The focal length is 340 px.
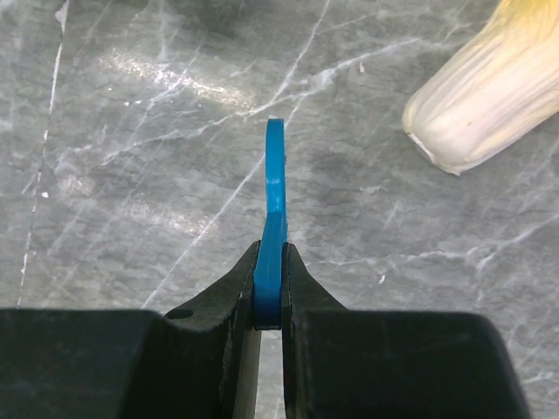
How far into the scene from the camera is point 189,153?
12.15 inches

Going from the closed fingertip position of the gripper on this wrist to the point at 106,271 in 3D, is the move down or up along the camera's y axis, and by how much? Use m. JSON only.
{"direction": "down", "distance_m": 0.044}

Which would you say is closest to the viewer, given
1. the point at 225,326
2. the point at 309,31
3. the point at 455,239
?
the point at 225,326

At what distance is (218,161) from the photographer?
30.8 centimetres

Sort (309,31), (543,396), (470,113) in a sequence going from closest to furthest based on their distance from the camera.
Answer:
(470,113), (309,31), (543,396)

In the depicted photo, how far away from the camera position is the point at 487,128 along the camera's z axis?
8.64 inches

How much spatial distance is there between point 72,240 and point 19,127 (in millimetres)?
114

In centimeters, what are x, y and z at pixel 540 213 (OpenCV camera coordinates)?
(22.2, 0.5, 29.7)

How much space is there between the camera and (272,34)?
285 mm

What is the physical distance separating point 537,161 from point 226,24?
0.945ft

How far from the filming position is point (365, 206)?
30.6 cm

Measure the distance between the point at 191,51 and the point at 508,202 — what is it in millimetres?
304

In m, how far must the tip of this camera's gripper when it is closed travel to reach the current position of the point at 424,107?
0.159

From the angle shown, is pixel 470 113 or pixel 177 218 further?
pixel 177 218

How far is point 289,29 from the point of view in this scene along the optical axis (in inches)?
11.17

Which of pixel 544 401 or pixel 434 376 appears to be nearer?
pixel 434 376

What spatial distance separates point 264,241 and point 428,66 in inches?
9.18

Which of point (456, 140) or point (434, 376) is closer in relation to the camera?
point (434, 376)

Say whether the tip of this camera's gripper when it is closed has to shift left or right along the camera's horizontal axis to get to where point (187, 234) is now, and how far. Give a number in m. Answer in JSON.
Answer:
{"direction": "left", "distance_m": 0.087}

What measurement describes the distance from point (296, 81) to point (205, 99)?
3.16 inches

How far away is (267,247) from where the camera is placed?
12.7 cm

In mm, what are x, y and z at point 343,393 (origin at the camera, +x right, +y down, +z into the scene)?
(5, 16, 29)

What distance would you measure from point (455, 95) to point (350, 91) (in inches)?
3.59

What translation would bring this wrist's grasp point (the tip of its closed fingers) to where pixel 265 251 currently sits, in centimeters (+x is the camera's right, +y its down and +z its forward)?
(-0.2, -0.3, -2.6)

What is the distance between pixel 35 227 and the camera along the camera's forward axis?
0.333 m

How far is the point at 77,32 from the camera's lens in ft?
0.971

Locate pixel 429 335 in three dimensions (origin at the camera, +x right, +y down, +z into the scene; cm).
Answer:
(1.3, 1.2, 3.1)
